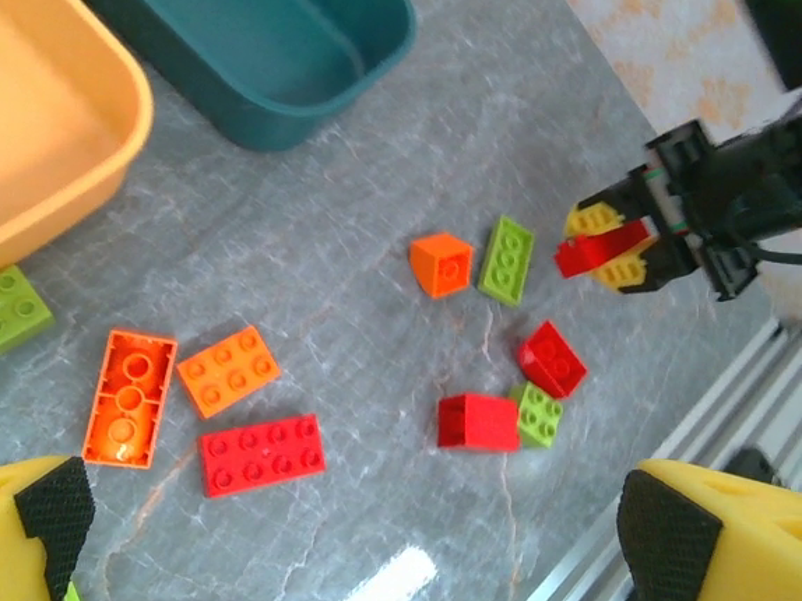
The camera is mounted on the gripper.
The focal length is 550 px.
In the camera image, is it false that the small red plastic brick at pixel (x=250, y=457) isn't on the lime green plastic brick at pixel (x=2, y=308)'s left?
no
Seen from the camera, does reaching the small red plastic brick at pixel (x=250, y=457) from its left put the hand between the lime green plastic brick at pixel (x=2, y=308) and the small red plastic brick at pixel (x=250, y=457)?
yes
